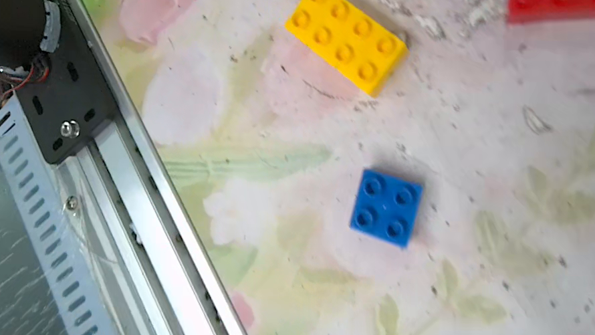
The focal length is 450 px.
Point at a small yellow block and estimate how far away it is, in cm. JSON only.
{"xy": [340, 33], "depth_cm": 24.8}
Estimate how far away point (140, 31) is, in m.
0.322
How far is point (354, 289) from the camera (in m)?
0.259
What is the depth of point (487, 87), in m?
0.238
